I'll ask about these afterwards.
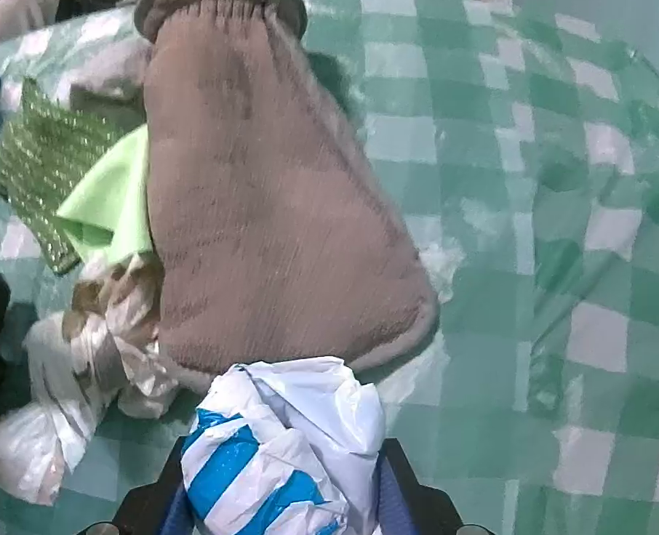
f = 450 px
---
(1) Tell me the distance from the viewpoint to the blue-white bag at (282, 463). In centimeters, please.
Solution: 9.1 centimeters from the camera.
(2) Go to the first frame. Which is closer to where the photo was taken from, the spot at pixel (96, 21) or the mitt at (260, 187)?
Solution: The mitt at (260, 187) is the nearer one.
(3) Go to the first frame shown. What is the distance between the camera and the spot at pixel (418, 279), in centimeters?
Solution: The spot at pixel (418, 279) sits about 18.8 centimeters away.
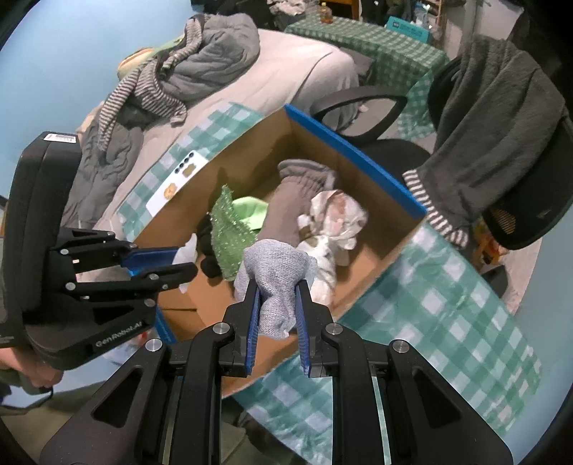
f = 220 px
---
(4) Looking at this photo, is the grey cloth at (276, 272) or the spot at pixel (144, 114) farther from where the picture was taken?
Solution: the spot at pixel (144, 114)
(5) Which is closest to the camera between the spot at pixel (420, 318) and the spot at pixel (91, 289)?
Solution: the spot at pixel (91, 289)
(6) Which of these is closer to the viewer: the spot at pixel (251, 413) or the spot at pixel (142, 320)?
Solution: Should be the spot at pixel (142, 320).
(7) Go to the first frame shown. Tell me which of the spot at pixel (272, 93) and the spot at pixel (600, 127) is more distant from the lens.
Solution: The spot at pixel (600, 127) is farther.
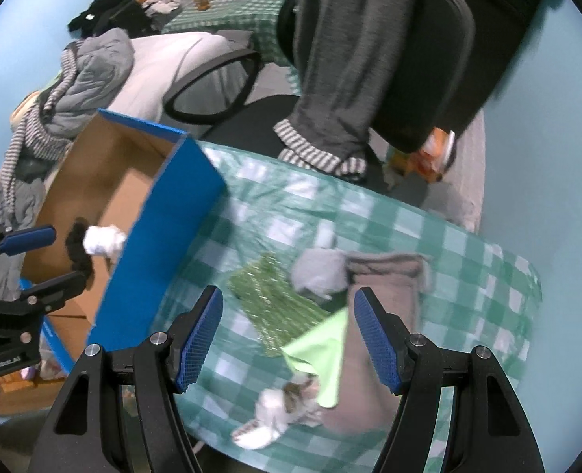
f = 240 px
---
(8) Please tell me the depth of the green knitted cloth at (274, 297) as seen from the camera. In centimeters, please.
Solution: Roughly 23.8 centimeters.
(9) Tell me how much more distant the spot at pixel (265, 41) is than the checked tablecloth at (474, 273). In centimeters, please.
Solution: The spot at pixel (265, 41) is 87.5 centimeters farther back.
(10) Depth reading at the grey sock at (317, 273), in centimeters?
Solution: 22.8 centimeters.
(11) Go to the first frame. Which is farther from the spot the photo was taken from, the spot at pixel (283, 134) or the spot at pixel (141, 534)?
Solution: The spot at pixel (283, 134) is the more distant one.
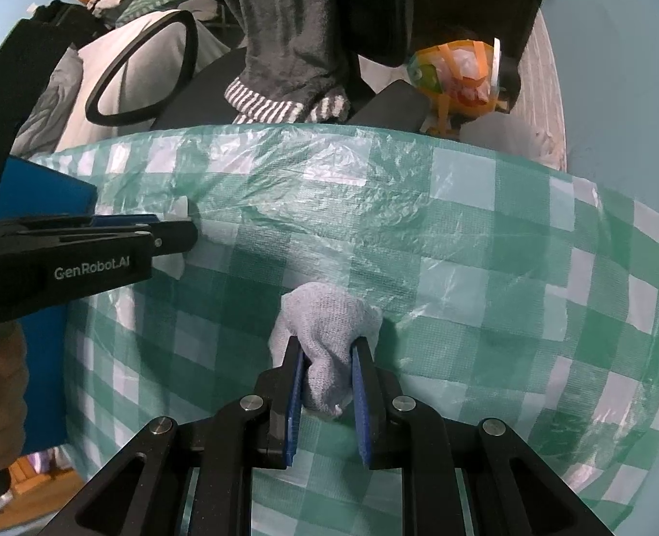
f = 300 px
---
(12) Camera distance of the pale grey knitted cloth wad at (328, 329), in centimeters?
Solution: Maybe 11.2 centimeters.
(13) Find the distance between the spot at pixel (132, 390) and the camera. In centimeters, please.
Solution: The depth is 18.1 centimeters.
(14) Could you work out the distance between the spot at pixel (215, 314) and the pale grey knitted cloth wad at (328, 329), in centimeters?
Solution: About 8.8 centimeters, straight-line.
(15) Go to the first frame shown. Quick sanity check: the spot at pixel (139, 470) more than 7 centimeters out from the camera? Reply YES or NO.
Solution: YES
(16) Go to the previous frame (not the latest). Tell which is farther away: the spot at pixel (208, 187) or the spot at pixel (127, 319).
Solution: It would be the spot at pixel (208, 187).
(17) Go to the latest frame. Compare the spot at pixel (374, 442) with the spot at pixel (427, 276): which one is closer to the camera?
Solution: Looks like the spot at pixel (374, 442).
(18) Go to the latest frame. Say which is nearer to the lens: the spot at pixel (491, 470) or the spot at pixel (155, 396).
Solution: The spot at pixel (491, 470) is nearer the lens.
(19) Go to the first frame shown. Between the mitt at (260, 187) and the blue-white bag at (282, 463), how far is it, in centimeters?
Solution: 11.3 centimeters or so.
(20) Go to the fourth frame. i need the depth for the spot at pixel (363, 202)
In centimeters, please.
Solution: The spot at pixel (363, 202) sits about 15.4 centimeters away.
